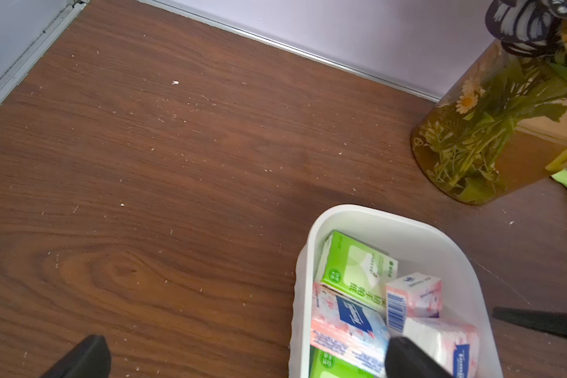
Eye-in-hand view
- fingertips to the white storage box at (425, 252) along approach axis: 5.8 inches
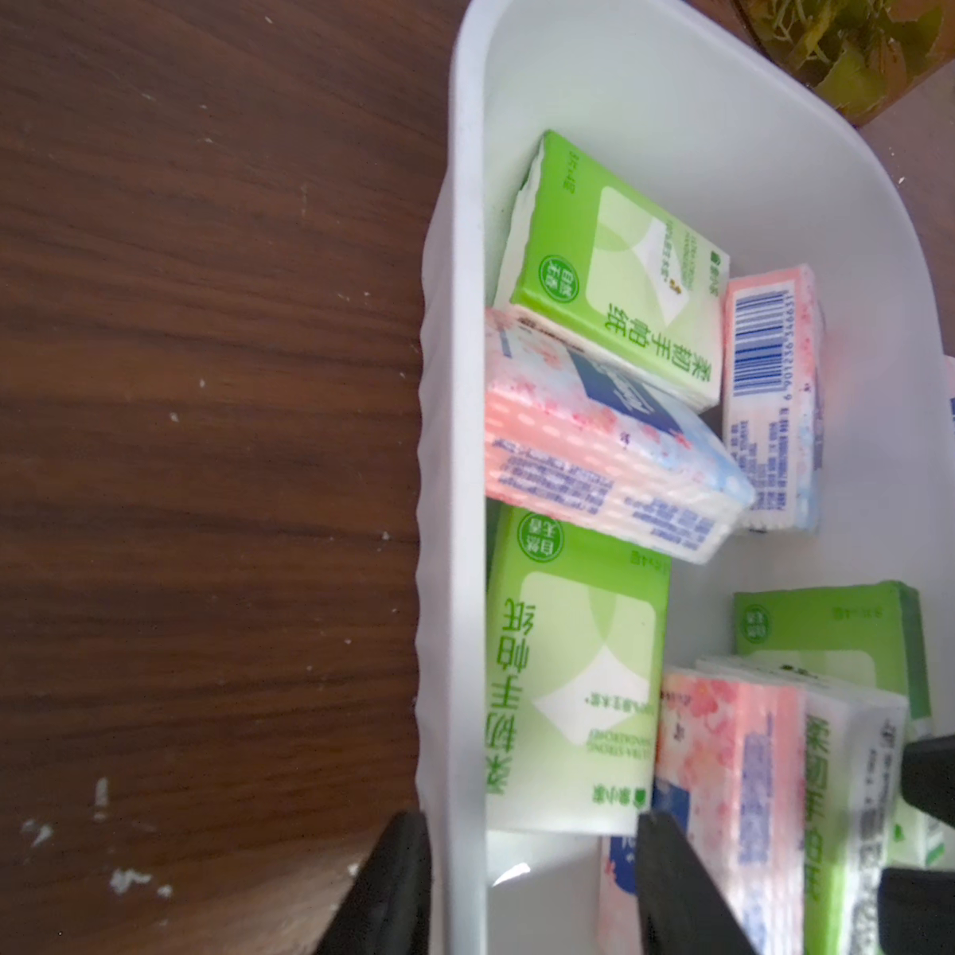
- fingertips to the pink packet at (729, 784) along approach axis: 1.0 inches
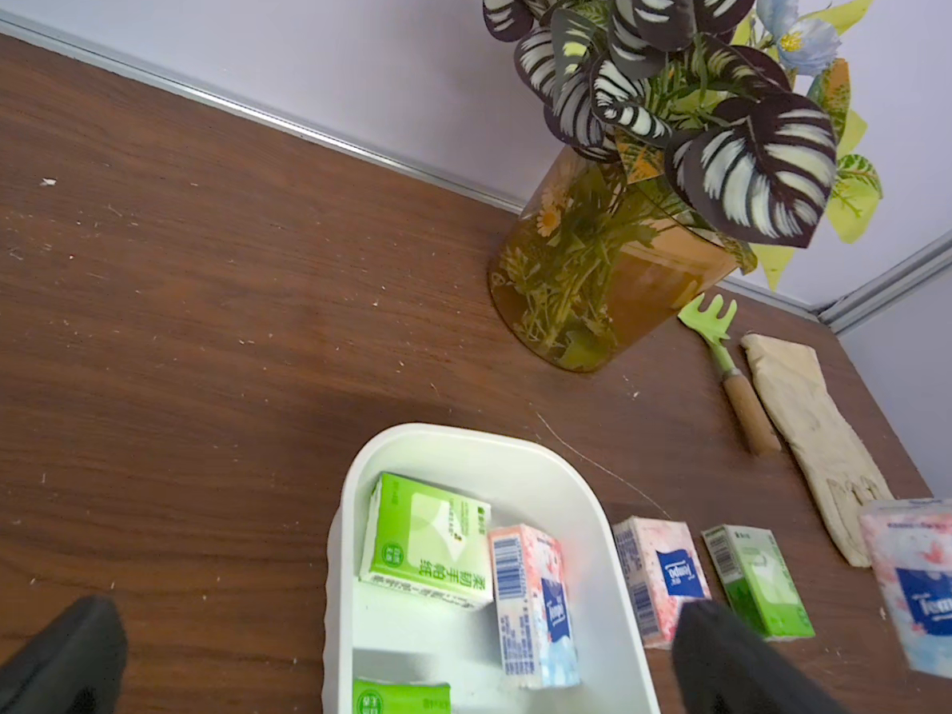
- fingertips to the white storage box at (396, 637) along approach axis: 4.9 inches
